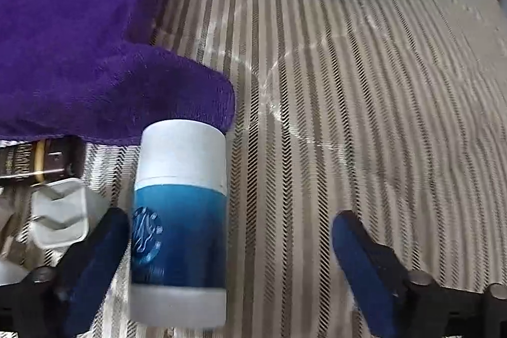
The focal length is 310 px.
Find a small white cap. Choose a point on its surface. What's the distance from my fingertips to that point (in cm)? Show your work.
Where the fingertips would meet: at (233, 215), depth ~ 12.9 cm
Small white cap: at (186, 152), depth ~ 11.0 cm
Forward = object depth - fingertip depth = 11.0 - 12.9 = -1.9 cm
Right of the fingertips ~ -1.7 cm
Down from the fingertips ~ -2.9 cm
Total distance = sqrt(forward**2 + right**2 + down**2) = sqrt((-1.9)**2 + (-1.7)**2 + (-2.9)**2) = 3.9 cm
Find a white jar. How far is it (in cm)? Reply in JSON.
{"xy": [177, 272], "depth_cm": 9.0}
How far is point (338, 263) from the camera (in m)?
0.120
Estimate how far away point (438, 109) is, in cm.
15.9
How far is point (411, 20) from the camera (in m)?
0.197
